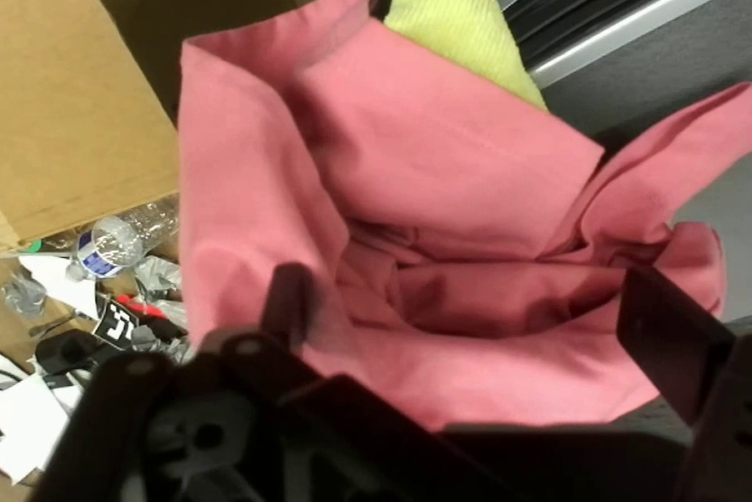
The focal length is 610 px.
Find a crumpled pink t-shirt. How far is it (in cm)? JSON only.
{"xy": [455, 168], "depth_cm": 19.1}
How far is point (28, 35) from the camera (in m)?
0.336
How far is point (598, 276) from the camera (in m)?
0.207
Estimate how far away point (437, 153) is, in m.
0.189
